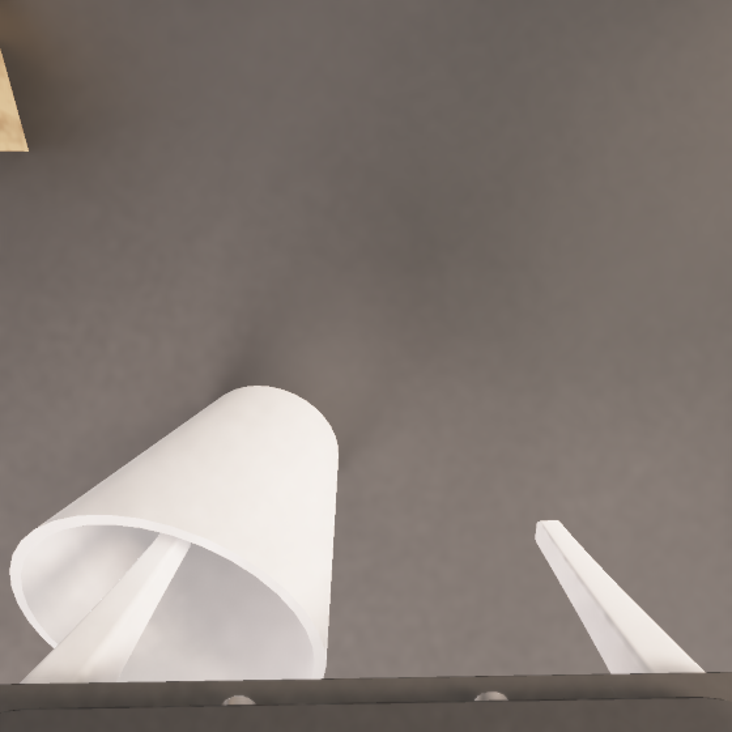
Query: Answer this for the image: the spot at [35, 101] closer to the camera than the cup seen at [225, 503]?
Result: nope
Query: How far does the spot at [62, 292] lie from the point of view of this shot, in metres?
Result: 0.161 metres
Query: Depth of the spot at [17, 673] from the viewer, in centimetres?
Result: 32.2 centimetres
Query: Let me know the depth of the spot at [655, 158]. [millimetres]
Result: 115 millimetres
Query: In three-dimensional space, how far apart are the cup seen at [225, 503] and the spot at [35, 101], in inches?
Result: 5.5 inches
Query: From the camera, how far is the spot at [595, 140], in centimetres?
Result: 11.5 centimetres
